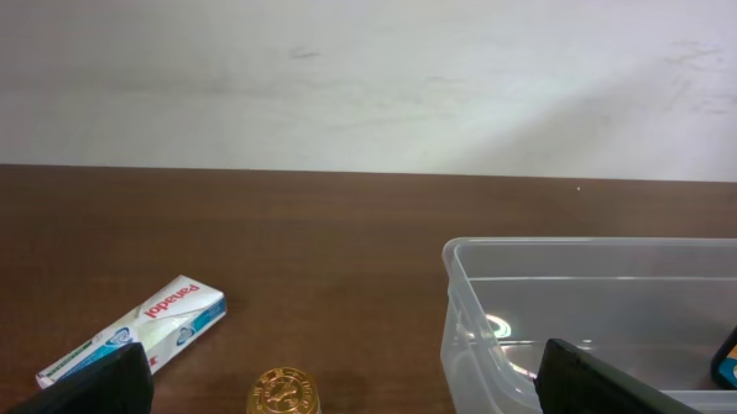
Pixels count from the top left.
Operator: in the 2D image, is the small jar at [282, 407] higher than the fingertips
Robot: No.
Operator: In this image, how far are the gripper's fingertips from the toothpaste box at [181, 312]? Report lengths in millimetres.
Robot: Around 255 millimeters.
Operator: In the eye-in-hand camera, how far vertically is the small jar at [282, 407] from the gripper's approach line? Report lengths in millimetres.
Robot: Down by 116 millimeters.
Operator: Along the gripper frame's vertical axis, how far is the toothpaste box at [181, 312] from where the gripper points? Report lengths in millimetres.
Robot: Down by 128 millimeters.
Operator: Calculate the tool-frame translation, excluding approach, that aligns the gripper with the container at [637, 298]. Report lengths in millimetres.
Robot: Right by 227 millimeters and down by 121 millimeters.
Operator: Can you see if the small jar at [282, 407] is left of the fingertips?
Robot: Yes.
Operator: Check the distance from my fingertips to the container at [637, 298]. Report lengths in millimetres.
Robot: Around 317 millimeters.
